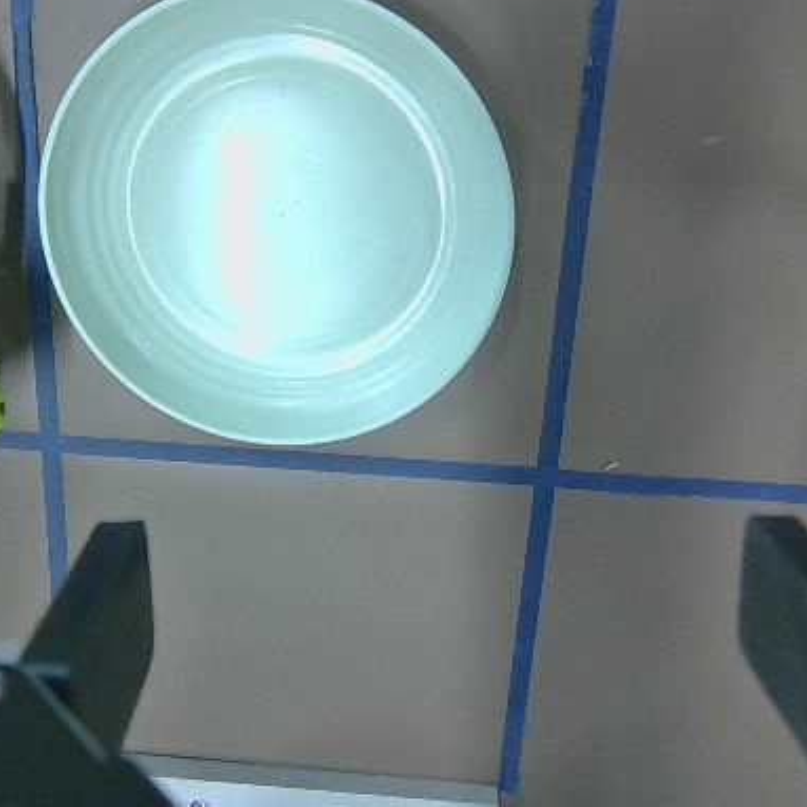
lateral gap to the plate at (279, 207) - 58 millimetres left
